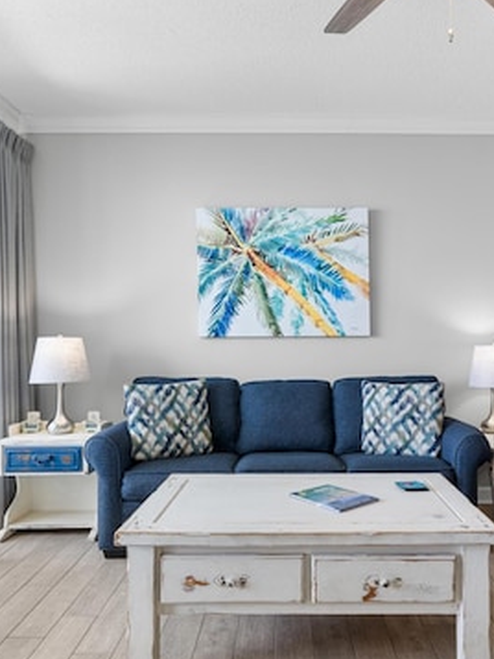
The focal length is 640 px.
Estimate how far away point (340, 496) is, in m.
2.403
